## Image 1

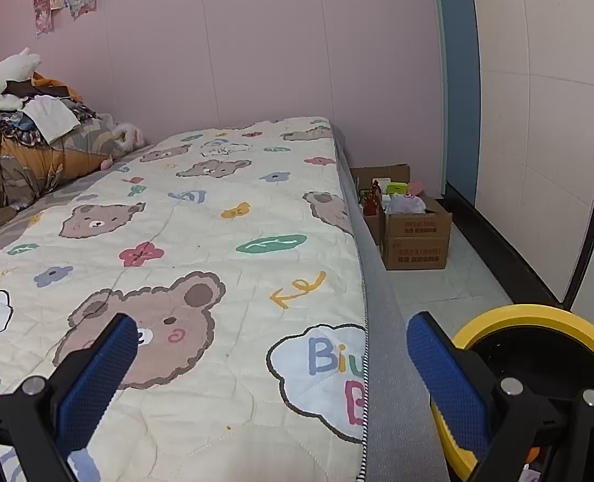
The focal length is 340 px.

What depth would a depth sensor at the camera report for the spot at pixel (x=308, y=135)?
~1.23 m.
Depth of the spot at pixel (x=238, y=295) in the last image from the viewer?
~0.41 m.
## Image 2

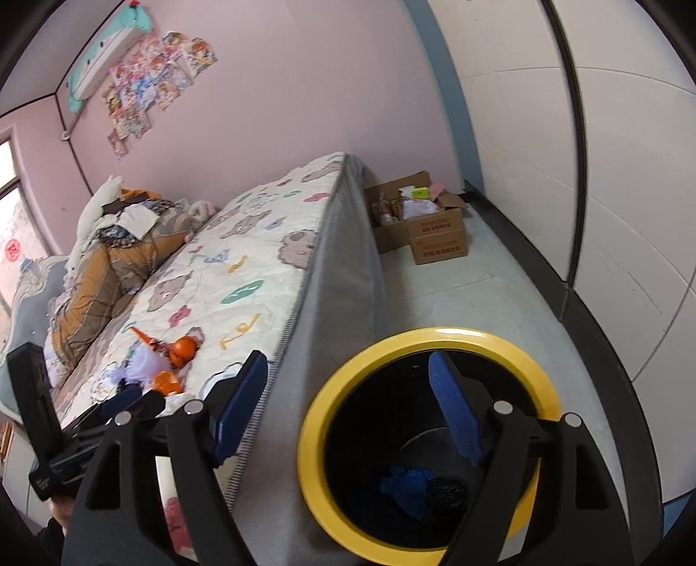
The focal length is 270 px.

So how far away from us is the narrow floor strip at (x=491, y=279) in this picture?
~1.06 m.
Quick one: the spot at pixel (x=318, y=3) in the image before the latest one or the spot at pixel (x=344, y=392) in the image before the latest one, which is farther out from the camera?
The spot at pixel (x=318, y=3) in the image before the latest one.
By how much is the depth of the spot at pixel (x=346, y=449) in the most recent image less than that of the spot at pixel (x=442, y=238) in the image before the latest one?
1.01 m.
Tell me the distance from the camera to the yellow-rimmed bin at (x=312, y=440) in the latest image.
~0.25 m.
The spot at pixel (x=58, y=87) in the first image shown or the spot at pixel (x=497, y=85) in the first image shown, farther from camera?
The spot at pixel (x=58, y=87) in the first image shown.
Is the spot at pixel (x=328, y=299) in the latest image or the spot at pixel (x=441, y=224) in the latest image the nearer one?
The spot at pixel (x=328, y=299) in the latest image.
